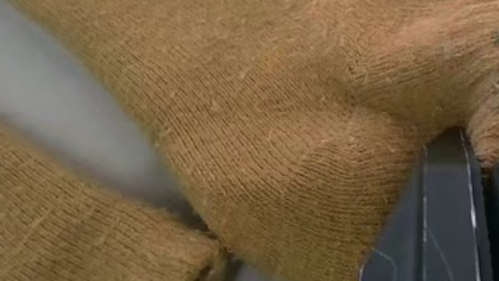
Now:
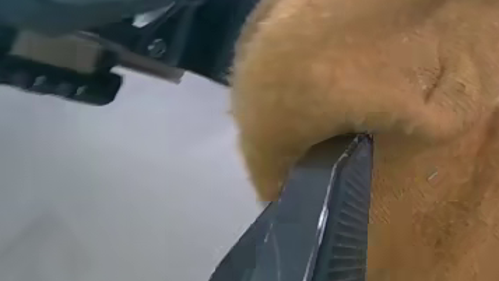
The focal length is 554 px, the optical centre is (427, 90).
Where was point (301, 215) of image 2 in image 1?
on the gripper
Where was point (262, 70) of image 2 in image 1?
moved
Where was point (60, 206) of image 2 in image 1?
out of view
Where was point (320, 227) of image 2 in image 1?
on the gripper
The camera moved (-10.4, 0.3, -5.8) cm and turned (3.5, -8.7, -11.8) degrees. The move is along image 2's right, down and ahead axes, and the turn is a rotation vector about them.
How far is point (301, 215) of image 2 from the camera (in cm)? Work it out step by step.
Match in image 1: it moves with the camera, so can't triangulate
Estimated depth ≈ 6.9 cm
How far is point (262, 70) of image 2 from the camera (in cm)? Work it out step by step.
Match in image 1: it moved, so can't triangulate
Estimated depth ≈ 8.8 cm
